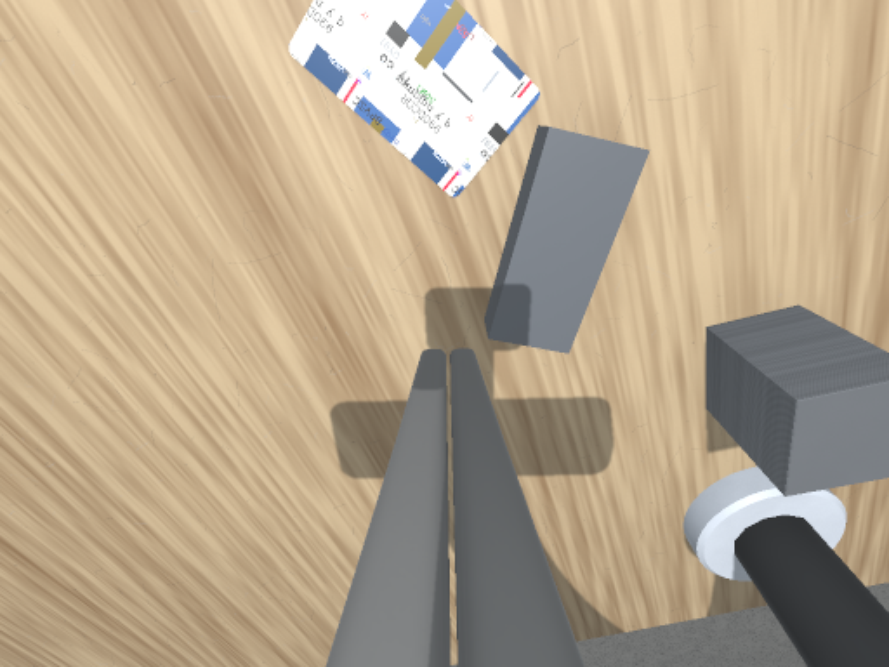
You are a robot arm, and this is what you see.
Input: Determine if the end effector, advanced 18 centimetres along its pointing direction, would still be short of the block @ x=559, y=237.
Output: no
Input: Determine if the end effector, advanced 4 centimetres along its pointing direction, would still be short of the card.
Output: yes
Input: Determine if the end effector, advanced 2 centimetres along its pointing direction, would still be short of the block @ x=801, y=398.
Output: yes
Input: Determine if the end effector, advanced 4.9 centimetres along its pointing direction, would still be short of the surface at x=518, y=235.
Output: yes
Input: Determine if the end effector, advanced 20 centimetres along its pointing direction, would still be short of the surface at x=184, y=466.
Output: no
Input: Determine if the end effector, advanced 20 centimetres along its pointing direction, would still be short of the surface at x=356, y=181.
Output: no
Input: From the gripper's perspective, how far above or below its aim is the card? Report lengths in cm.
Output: up: 7.6 centimetres
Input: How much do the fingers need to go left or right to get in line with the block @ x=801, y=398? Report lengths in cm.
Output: right: 13.6 centimetres
